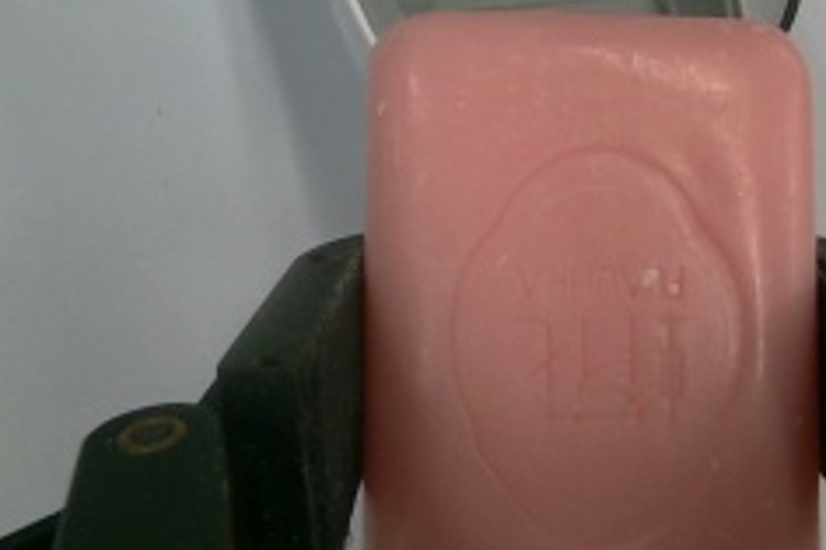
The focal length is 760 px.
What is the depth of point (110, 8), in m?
0.172
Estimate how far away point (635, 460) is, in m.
0.080
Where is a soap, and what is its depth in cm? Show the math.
Position in the image: (589, 544)
Endpoints: (369, 345), (813, 345)
Apparent size = 813 − 369 = 444 px
Real size ≈ 4.9 cm
Distance = focal length × real size / apparent size = 760 × 4.9 / 444 = 8.4 cm
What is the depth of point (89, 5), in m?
0.171
